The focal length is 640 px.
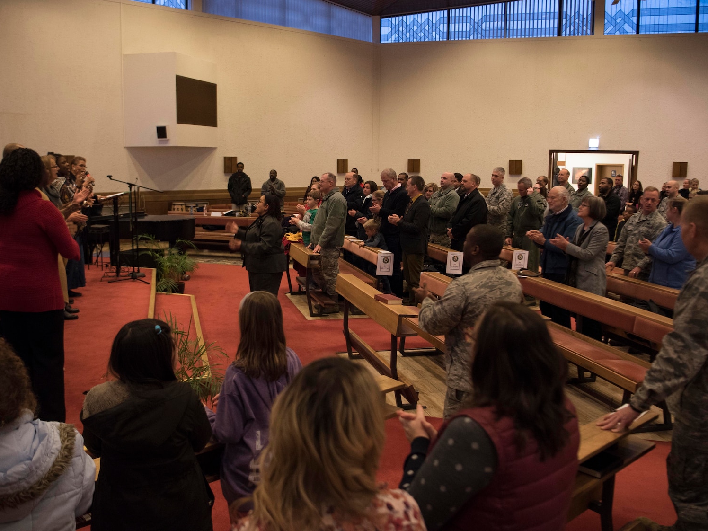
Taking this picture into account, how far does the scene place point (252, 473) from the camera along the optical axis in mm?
2509

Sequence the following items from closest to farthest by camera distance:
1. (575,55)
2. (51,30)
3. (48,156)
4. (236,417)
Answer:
(236,417)
(48,156)
(51,30)
(575,55)

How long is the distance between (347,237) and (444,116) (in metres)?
9.38

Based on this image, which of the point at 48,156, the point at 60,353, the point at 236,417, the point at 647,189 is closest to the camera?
the point at 236,417

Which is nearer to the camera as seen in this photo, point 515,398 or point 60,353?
point 515,398

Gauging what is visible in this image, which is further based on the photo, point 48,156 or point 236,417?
point 48,156

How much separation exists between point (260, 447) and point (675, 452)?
5.66 ft

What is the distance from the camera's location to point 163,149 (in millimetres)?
14577

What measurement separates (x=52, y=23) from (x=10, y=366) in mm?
13144

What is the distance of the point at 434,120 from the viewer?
17.5 m

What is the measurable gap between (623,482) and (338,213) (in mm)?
4314

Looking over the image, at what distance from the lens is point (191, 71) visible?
46.5 feet

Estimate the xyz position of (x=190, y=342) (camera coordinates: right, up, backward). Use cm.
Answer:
(-155, -73, -605)

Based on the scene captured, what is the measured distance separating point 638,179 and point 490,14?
5811 millimetres

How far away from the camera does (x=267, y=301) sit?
8.57 ft

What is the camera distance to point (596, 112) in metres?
16.5

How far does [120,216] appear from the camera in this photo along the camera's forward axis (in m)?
10.9

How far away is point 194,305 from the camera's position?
25.2 feet

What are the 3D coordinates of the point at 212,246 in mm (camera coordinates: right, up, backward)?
(-2958, 390, -13306)

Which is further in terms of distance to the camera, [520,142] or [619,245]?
[520,142]

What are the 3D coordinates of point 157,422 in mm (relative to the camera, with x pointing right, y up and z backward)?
(-642, -514, -2080)

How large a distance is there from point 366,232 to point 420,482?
7.37 metres

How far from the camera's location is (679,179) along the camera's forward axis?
16.2 meters
